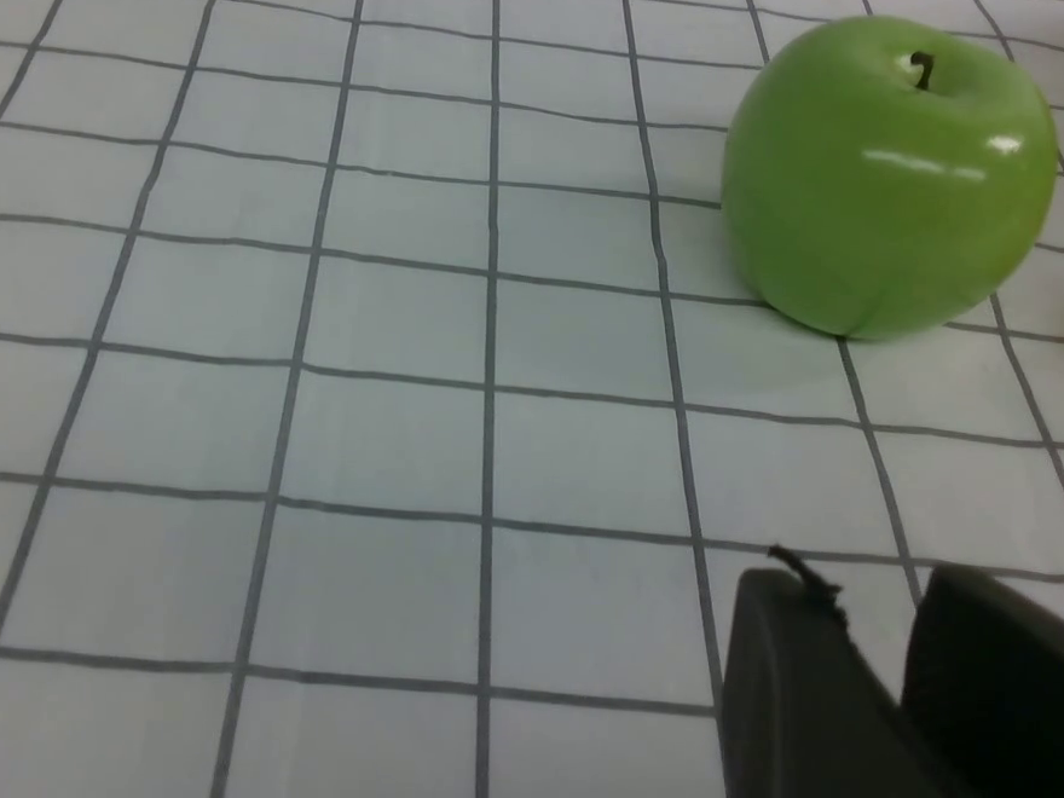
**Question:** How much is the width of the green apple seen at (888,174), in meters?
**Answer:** 0.08m

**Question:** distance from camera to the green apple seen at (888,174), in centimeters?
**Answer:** 25cm

